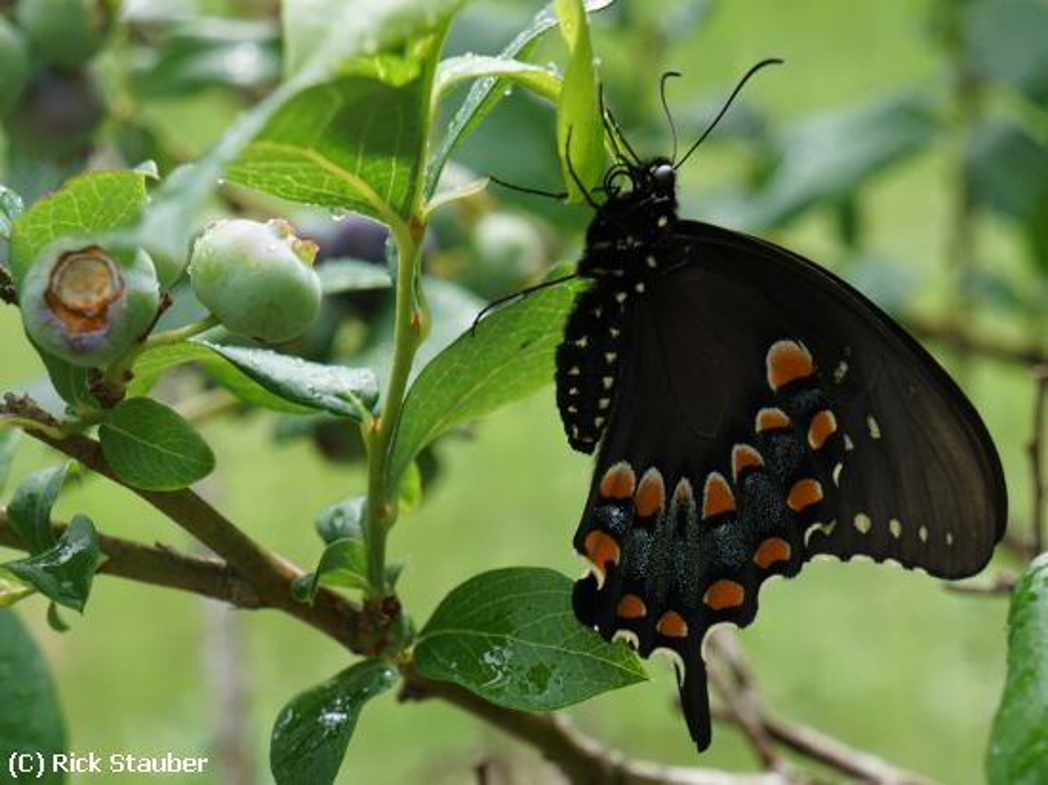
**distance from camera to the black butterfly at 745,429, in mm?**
Approx. 286 millimetres

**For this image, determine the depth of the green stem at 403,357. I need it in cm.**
Approx. 24 centimetres

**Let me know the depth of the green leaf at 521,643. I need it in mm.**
Approx. 243 millimetres

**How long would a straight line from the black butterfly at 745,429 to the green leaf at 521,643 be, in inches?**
Approx. 2 inches

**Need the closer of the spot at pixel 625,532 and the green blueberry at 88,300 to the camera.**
The green blueberry at 88,300

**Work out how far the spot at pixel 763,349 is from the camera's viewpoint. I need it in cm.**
Approx. 29 centimetres

